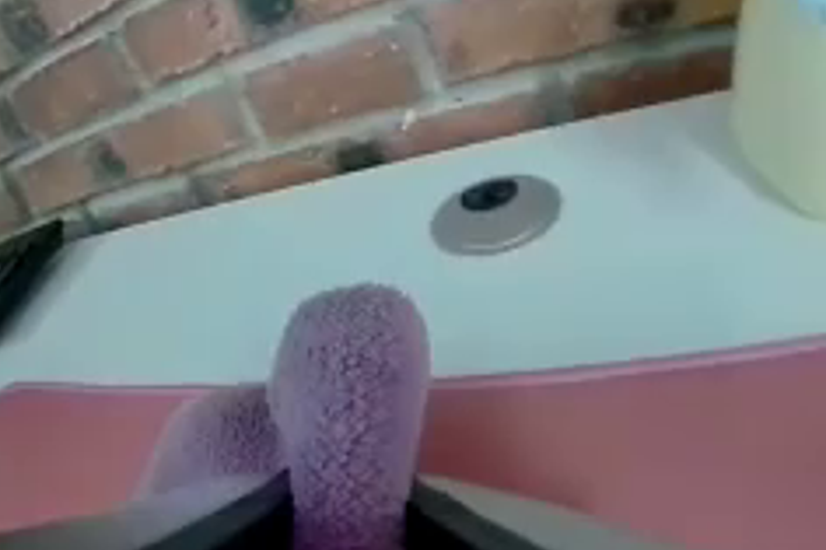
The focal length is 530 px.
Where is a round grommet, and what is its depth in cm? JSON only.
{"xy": [495, 218], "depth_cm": 22.5}
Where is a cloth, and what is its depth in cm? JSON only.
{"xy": [344, 450], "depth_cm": 9.2}
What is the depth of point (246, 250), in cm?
29.0
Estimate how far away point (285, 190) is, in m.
0.334
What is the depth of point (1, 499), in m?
0.187
